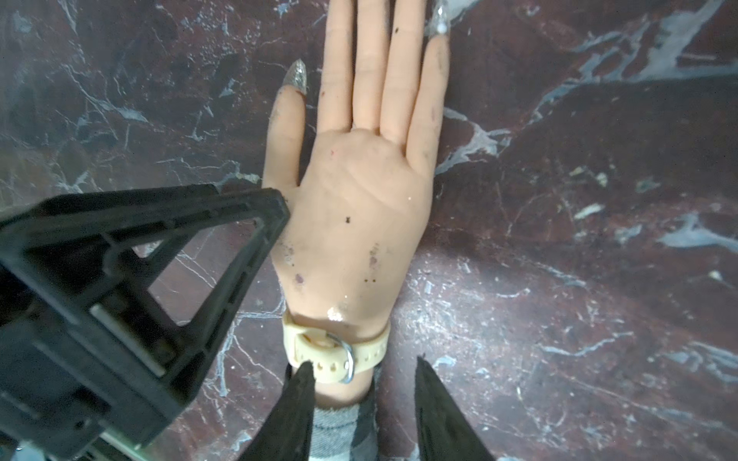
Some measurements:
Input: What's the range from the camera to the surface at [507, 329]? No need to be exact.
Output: Around 14 centimeters.
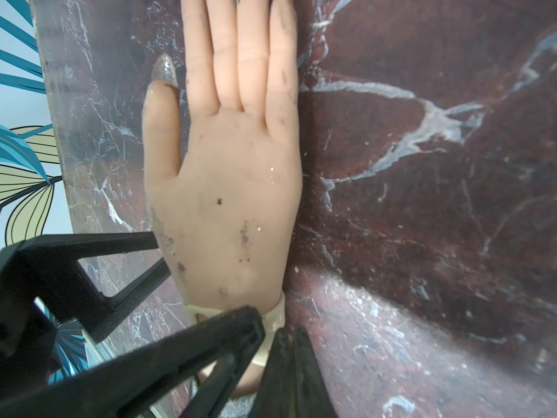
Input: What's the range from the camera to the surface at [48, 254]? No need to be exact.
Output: Around 13 centimeters.
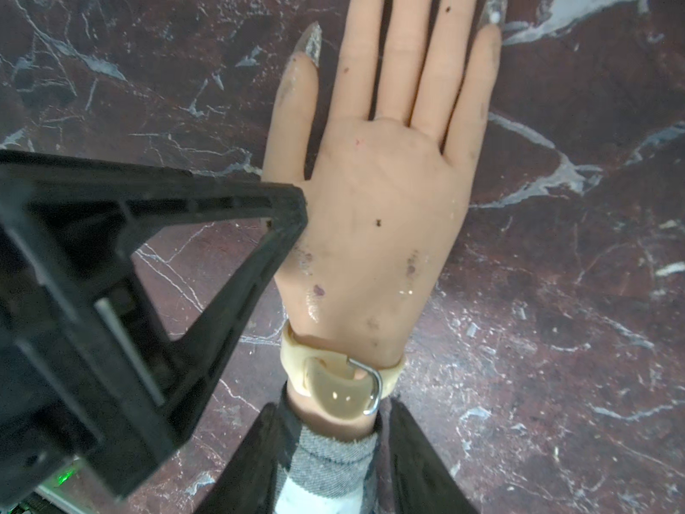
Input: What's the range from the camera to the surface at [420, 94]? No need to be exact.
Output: Around 12 centimeters.
